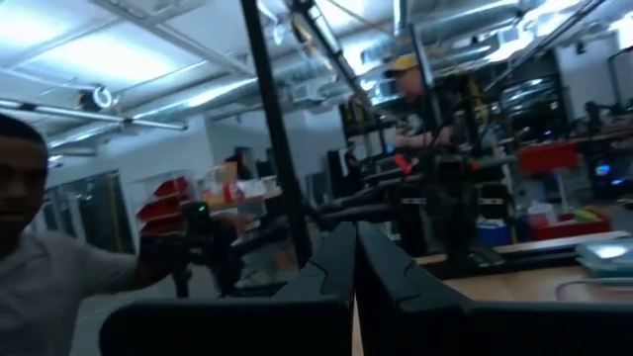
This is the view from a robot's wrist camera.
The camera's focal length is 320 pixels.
How far does the spot at pixel x=8, y=41 lie from the point of view of this shot? No need to be exact. 2.8 m
Please tell me the depth of the spot at pixel x=469, y=92 as seen from the camera. No need to be exact. 1.4 m
The spot at pixel x=323, y=79 or the spot at pixel x=607, y=272: which one is farther away from the camera? the spot at pixel x=323, y=79
So is the spot at pixel x=55, y=123 further from the camera than 7 m, would you say? Yes or no? no
distance camera the spot at pixel x=219, y=130
No need to be exact. 4.9 m
Estimate the distance that separates the spot at pixel x=219, y=130 and the spot at pixel x=8, y=41. No need to be exact. 2.5 m
Work out how far the spot at pixel x=503, y=118 is from the camera's viewpoint. No need to be exact. 4.8 m
In the actual world, the spot at pixel x=607, y=272 is how far from the spot at pixel x=323, y=79? No need to be exact. 4.8 m
